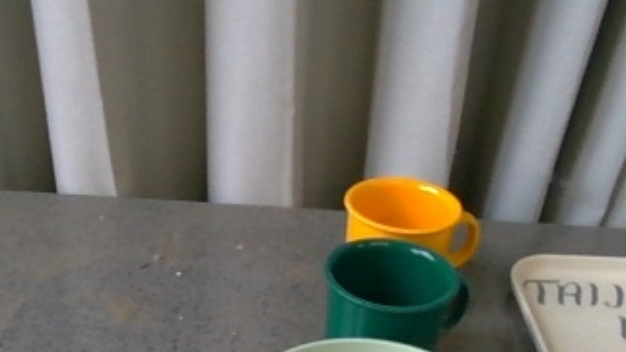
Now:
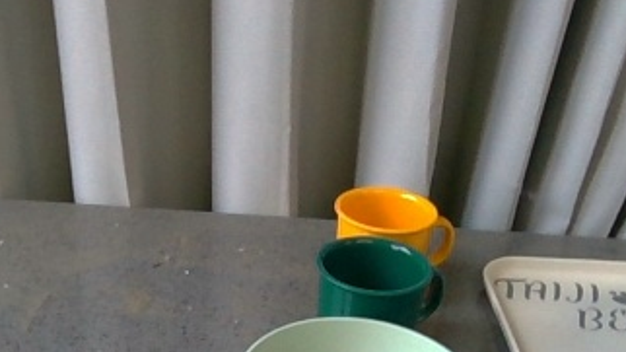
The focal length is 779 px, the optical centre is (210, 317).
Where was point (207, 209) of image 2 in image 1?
[201, 198]
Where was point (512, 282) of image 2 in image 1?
[543, 284]
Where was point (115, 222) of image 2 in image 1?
[100, 215]
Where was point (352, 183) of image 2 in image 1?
[363, 172]
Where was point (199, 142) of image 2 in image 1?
[192, 126]
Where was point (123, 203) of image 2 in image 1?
[109, 192]
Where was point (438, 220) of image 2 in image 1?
[462, 217]
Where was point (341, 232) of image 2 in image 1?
[352, 232]
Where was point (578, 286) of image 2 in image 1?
[618, 289]
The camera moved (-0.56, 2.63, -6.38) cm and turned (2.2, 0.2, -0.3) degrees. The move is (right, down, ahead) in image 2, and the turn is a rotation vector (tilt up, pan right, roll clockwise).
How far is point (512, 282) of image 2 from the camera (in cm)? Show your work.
Same point in image 1: (543, 284)
Lens distortion: small
Without the rotation = (543, 284) rotated by (-2.2, -0.2, 0.3) degrees = (540, 316)
Parallax in y = 316 − 282 = 34 px
Pixels from centre = 316 − 317 = -1 px
Depth = (focal length × move down − pixels from centre × move ahead) ÷ parallax = (779 × 2.63 − (-1) × (-6.38)) ÷ 34 = (2048.77 − 6.38) ÷ 34 = 2042.39 ÷ 34 = 60.1 cm
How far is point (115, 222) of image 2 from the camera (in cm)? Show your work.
Same point in image 1: (100, 215)
Lens distortion: small
Without the rotation = (100, 215) rotated by (-2.2, -0.2, 0.3) degrees = (98, 245)
Parallax in y = 245 − 222 = 23 px
Pixels from centre = 245 − 317 = -72 px
Depth = (focal length × move down − pixels from centre × move ahead) ÷ parallax = (779 × 2.63 − (-72) × (-6.38)) ÷ 23 = (2048.77 − 459.36) ÷ 23 = 1589.41 ÷ 23 = 69.1 cm
